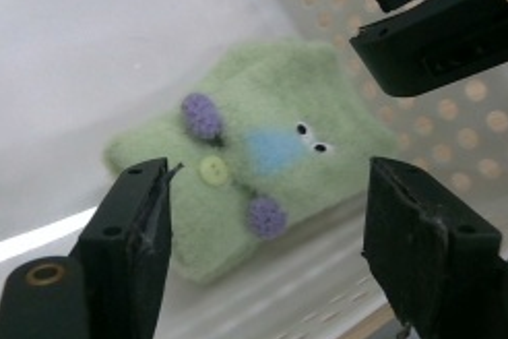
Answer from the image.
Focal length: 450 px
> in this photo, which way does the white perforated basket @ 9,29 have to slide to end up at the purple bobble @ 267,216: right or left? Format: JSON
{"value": "right"}
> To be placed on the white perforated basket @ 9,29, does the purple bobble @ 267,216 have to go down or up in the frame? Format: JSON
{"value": "up"}
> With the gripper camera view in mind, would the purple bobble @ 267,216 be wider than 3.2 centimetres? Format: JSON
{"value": false}
